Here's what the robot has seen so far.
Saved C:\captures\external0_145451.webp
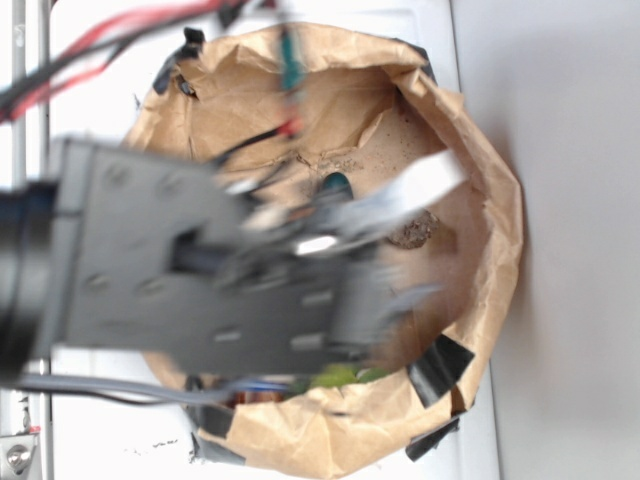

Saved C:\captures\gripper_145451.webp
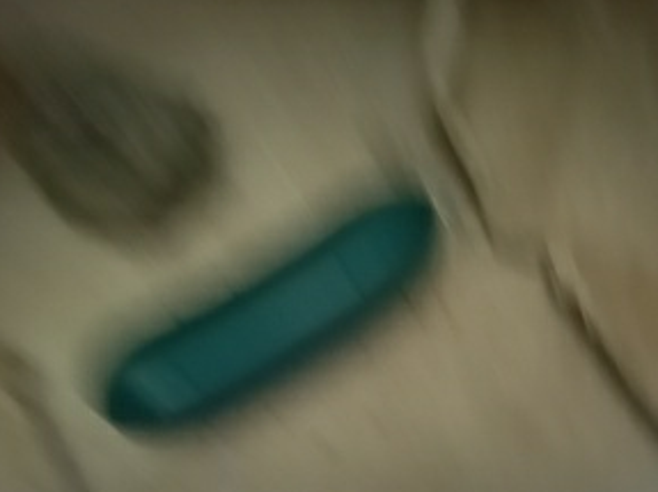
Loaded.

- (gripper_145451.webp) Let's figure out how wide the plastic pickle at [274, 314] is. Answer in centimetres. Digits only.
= 2.0
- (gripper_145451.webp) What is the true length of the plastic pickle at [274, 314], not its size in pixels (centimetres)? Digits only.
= 7.7
